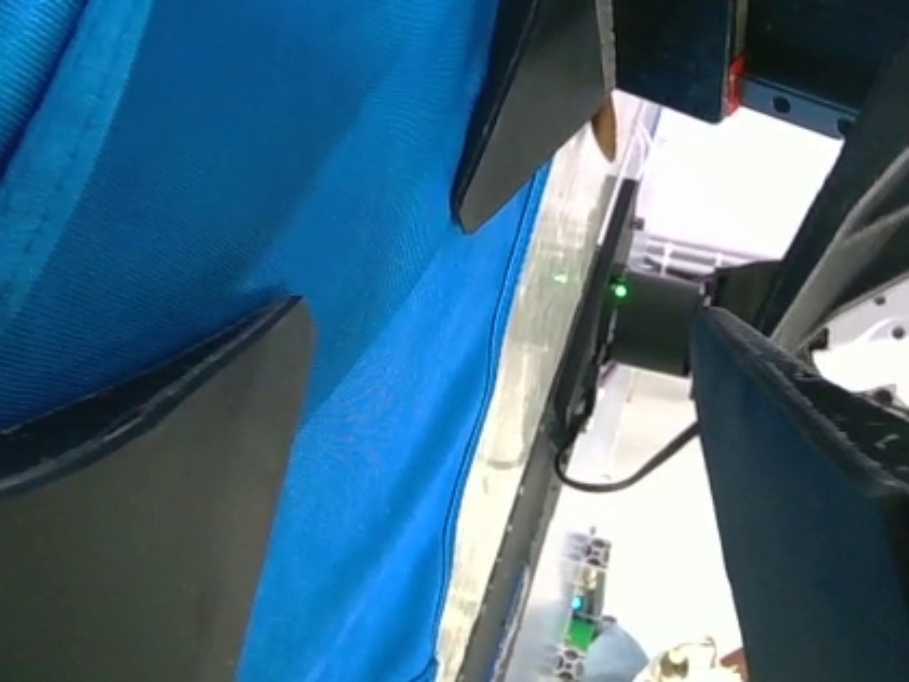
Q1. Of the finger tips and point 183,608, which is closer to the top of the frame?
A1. the finger tips

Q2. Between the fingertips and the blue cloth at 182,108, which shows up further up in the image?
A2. the blue cloth at 182,108

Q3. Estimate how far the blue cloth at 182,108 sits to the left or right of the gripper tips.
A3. 4.1 centimeters to the left

